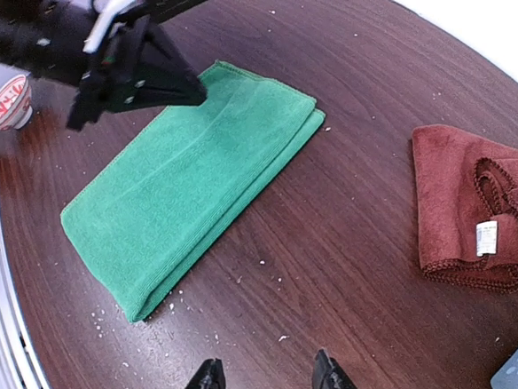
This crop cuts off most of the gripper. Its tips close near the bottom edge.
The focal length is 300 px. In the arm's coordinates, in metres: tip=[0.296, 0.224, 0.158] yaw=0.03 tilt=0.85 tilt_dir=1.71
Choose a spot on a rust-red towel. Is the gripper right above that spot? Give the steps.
Rust-red towel: pixel (474, 179)
Spot straight below the gripper: (290, 355)
Error right in the image ≈ 0.179 m
Error up in the image ≈ 0.132 m
Image right, in the arm's axes = (cos(yaw), sin(yaw)) = (cos(0.03), sin(0.03)) = (1.000, 0.030)
Image up, in the arm's axes = (-sin(yaw), cos(yaw)) = (-0.030, 1.000)
Move = error right × image right + error up × image up = 0.179 × (1.000, 0.030) + 0.132 × (-0.030, 1.000) = (0.175, 0.137) m
New position = tip + move = (0.296, 0.224) + (0.175, 0.137) = (0.471, 0.361) m
Distance to move = √(0.175² + 0.137²) = 0.222 m
Lined up (within 0.02 m)? 0.222 ≥ 0.02, so no
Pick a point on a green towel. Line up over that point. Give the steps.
Green towel: pixel (145, 221)
Spot straight below the gripper: (290, 355)
Error right in the image ≈ -0.135 m
Error up in the image ≈ 0.118 m
Image right, in the arm's axes = (cos(yaw), sin(yaw)) = (cos(0.03), sin(0.03)) = (1.000, 0.030)
Image up, in the arm's axes = (-sin(yaw), cos(yaw)) = (-0.030, 1.000)
Move = error right × image right + error up × image up = -0.135 × (1.000, 0.030) + 0.118 × (-0.030, 1.000) = (-0.139, 0.114) m
New position = tip + move = (0.296, 0.224) + (-0.139, 0.114) = (0.157, 0.338) m
Distance to move = √((-0.139)² + 0.114²) = 0.180 m
Lined up already (within 0.02 m)? 0.180 ≥ 0.02, so no
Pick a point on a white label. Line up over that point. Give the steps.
White label: pixel (487, 230)
Spot straight below the gripper: (290, 355)
Error right in the image ≈ 0.155 m
Error up in the image ≈ 0.072 m
Image right, in the arm's axes = (cos(yaw), sin(yaw)) = (cos(0.03), sin(0.03)) = (1.000, 0.030)
Image up, in the arm's axes = (-sin(yaw), cos(yaw)) = (-0.030, 1.000)
Move = error right × image right + error up × image up = 0.155 × (1.000, 0.030) + 0.072 × (-0.030, 1.000) = (0.153, 0.077) m
New position = tip + move = (0.296, 0.224) + (0.153, 0.077) = (0.449, 0.301) m
Distance to move = √(0.153² + 0.077²) = 0.171 m
Lined up already (within 0.02 m)? 0.171 ≥ 0.02, so no
